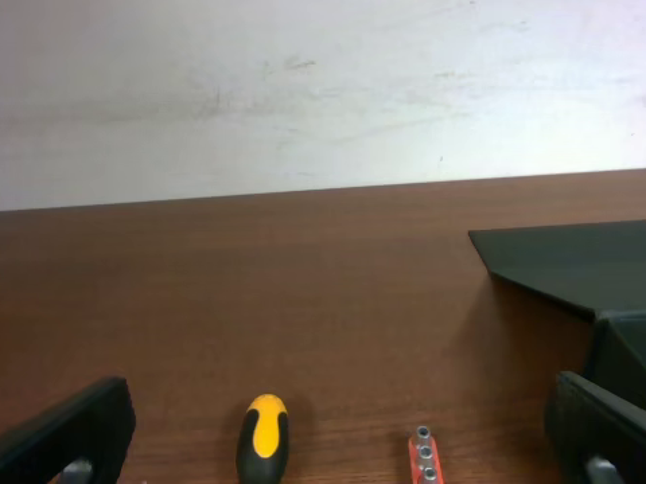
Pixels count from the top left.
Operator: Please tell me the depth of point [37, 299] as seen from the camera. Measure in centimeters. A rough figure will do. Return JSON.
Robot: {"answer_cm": 44}
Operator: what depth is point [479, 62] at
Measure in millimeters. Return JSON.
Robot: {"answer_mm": 540}
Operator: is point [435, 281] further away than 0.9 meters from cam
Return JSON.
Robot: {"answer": false}
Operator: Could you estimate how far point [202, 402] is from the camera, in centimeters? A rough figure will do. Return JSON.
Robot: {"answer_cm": 31}
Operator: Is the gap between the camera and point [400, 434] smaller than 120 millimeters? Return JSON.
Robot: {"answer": false}
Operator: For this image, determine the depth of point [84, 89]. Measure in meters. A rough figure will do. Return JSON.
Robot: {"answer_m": 0.55}
